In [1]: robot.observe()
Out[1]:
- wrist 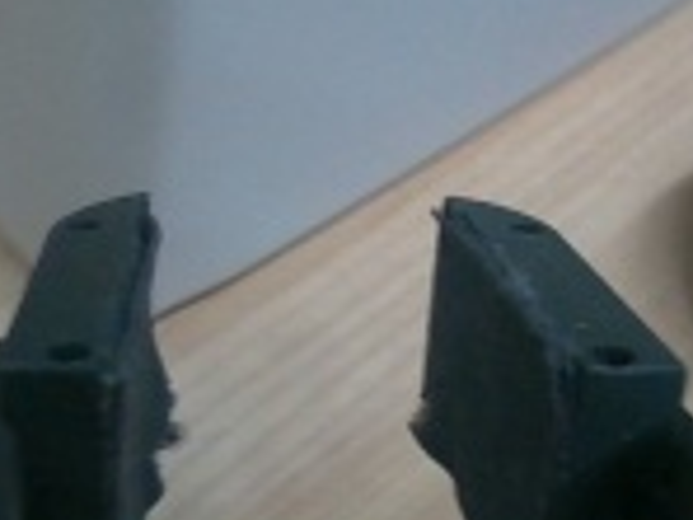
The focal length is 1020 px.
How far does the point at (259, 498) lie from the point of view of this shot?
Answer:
161mm.
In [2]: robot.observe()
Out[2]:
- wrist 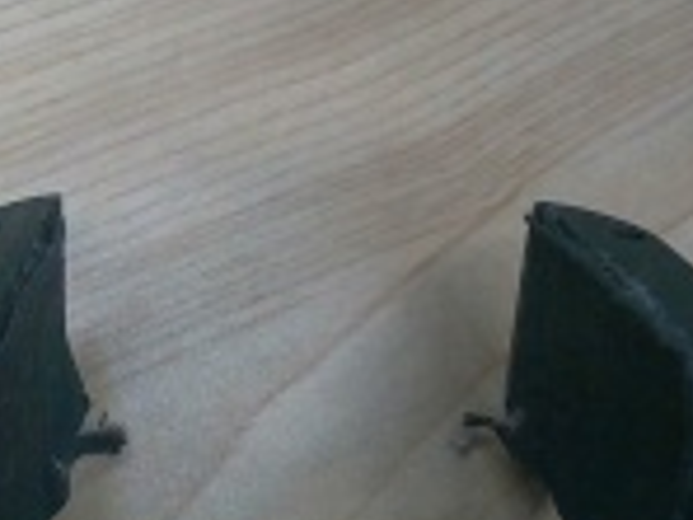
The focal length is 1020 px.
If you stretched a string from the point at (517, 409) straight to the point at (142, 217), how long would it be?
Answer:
47mm.
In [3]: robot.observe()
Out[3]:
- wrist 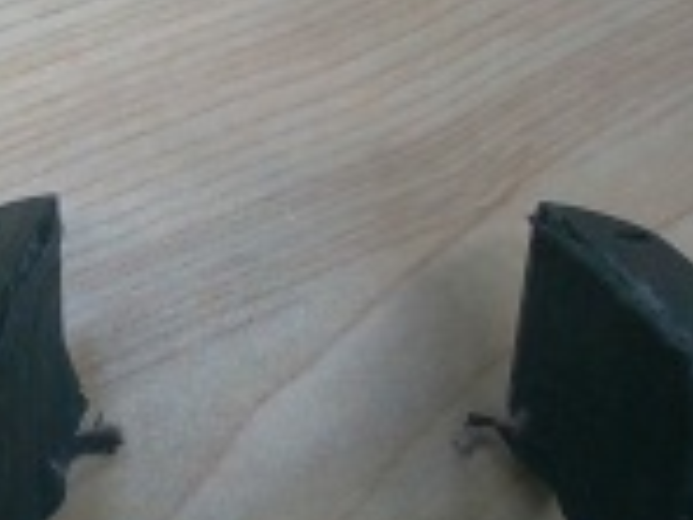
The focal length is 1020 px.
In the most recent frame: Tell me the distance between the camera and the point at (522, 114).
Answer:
132mm.
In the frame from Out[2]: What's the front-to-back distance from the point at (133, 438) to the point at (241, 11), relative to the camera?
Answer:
30mm.
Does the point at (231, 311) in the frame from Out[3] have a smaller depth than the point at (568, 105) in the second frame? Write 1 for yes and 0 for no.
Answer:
1
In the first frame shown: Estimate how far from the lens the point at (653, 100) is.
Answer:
235mm.
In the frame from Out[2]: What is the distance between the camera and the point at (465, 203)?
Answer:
124mm.
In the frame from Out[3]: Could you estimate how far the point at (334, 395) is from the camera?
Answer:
110mm.
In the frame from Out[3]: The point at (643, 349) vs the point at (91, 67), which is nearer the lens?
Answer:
The point at (643, 349).
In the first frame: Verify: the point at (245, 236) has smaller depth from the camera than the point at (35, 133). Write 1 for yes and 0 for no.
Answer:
0
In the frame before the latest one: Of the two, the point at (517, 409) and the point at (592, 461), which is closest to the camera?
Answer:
The point at (592, 461).
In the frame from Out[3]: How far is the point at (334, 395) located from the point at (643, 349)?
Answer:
39mm.
